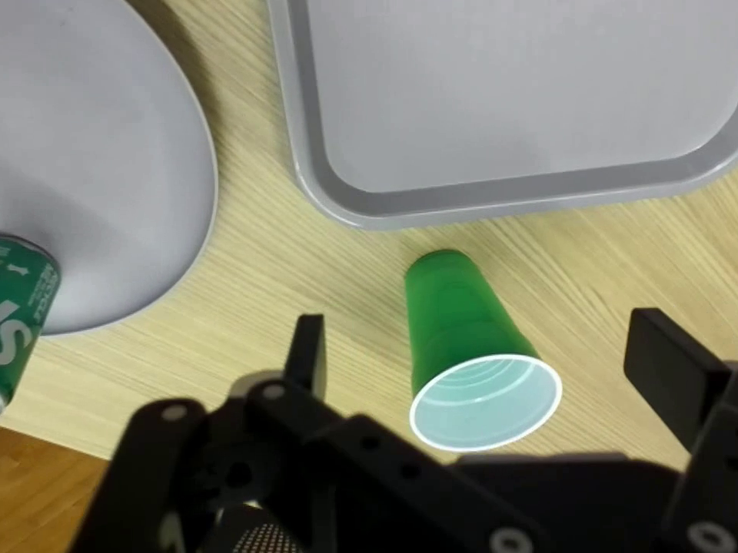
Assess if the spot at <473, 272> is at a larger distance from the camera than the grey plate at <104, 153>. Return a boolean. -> True
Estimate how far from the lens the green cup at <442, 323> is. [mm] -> 344 mm.
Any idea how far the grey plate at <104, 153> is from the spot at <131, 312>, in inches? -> 4.7 in.
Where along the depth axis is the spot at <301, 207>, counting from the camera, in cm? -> 36.7 cm.
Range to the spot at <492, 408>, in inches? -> 14.3 in.
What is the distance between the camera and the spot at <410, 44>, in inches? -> 12.1 in.
